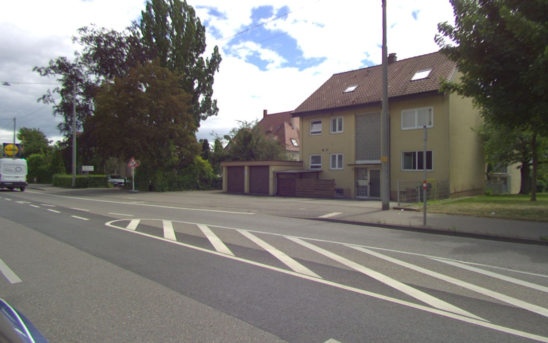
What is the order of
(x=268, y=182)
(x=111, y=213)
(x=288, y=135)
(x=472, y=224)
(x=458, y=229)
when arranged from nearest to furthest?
1. (x=458, y=229)
2. (x=472, y=224)
3. (x=111, y=213)
4. (x=268, y=182)
5. (x=288, y=135)

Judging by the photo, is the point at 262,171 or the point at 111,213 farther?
the point at 262,171

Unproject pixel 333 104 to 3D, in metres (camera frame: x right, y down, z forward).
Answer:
(4.67, -5.12, 25.30)

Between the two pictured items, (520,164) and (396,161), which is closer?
(396,161)

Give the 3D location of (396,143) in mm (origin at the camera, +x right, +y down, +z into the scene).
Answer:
(8281, -1831, 21753)

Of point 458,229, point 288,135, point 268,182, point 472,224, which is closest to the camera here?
point 458,229

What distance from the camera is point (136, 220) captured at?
1223 centimetres

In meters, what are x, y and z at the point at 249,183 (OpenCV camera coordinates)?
(-1.91, 0.95, 26.21)

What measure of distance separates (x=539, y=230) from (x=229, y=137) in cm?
2915

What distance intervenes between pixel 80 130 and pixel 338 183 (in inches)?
1247

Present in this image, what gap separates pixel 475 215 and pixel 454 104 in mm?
11085

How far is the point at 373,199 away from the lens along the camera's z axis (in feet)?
74.2

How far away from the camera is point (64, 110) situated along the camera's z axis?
38.8m

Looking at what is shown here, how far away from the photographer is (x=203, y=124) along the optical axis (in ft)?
171

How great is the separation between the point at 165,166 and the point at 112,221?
1590 centimetres

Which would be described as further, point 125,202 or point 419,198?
point 125,202

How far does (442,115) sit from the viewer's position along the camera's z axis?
1981 cm

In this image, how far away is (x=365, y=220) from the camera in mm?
11718

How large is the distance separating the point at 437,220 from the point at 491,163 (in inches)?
839

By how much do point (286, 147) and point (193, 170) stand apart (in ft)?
67.2

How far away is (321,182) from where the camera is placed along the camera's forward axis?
83.0 feet

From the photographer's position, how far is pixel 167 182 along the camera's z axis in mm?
27442

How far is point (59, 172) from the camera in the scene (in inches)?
1882
